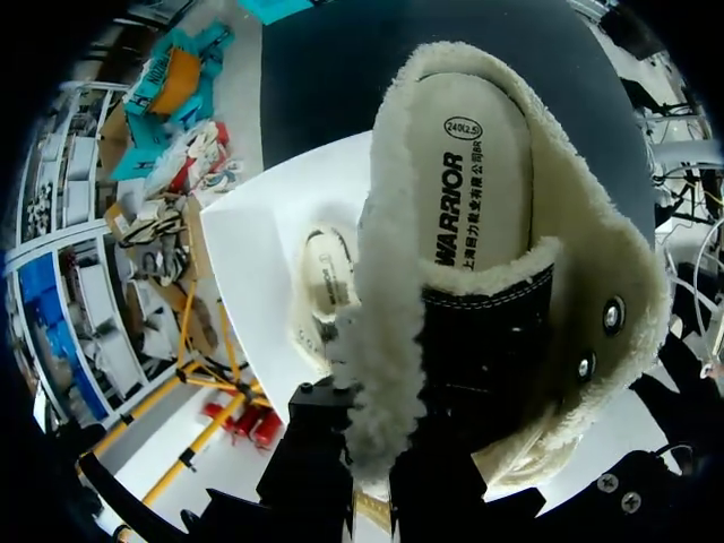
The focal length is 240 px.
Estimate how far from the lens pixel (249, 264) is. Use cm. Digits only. 26
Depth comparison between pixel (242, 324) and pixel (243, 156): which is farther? pixel (243, 156)
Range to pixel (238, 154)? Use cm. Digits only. 102
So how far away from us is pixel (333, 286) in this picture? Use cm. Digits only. 29
